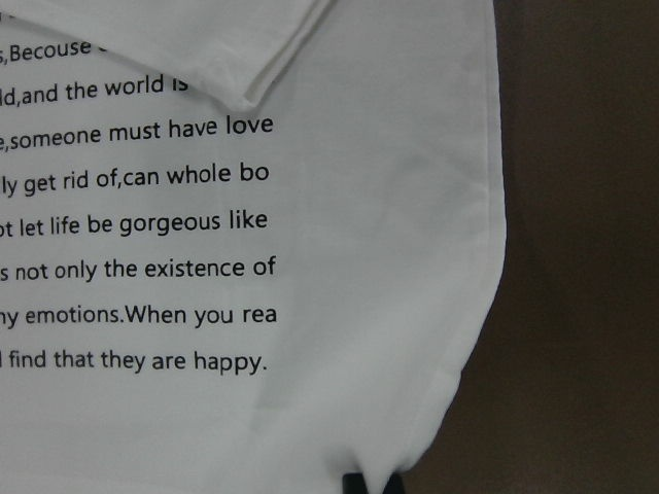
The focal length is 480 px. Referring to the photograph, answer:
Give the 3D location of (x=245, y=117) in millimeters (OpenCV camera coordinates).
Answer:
(-40, -60, 223)

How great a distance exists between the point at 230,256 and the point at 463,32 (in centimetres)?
14.6

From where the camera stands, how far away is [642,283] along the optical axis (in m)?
0.20

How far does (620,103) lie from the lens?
20.4 centimetres

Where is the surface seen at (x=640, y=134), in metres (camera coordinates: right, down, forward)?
(0.132, -0.047, 0.202)

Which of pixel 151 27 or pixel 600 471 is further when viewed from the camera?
pixel 151 27

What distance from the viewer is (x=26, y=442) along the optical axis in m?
0.24

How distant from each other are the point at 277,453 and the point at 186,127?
15.5 centimetres

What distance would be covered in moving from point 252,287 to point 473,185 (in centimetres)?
11.0

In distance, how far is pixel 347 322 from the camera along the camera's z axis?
0.703 ft

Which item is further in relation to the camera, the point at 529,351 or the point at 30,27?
the point at 30,27

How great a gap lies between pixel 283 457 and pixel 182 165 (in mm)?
141

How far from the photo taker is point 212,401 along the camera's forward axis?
22.4 cm

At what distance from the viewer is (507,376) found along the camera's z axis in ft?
0.69

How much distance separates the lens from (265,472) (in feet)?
0.69

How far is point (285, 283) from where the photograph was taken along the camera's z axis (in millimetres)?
219

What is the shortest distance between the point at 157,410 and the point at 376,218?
0.454ft

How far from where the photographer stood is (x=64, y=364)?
0.769ft

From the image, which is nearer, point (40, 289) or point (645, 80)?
point (645, 80)

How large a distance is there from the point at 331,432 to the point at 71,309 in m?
0.14

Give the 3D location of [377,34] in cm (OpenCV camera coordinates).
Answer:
(2.1, -9.6, 21.6)
